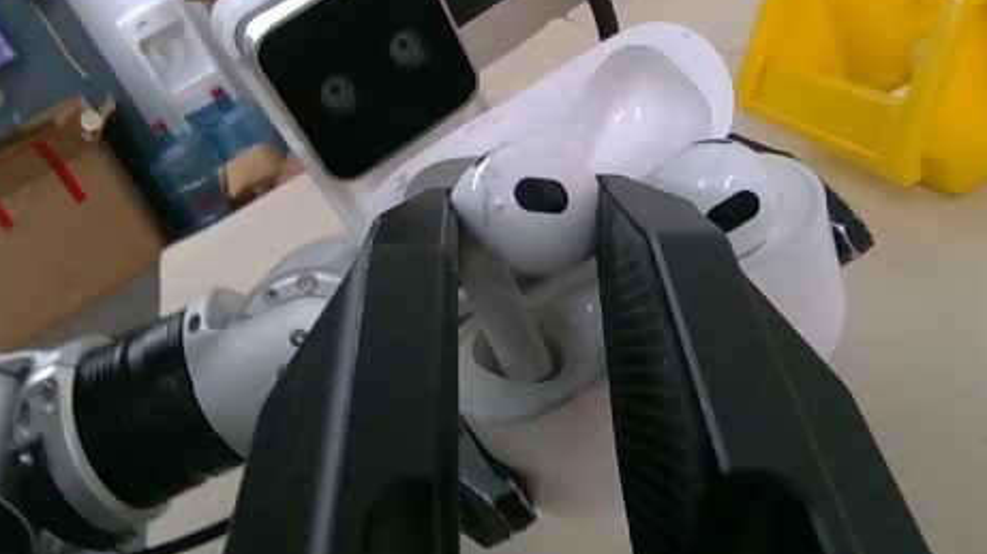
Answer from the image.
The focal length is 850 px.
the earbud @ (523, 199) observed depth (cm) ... 9.4
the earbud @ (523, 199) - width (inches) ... 0.6
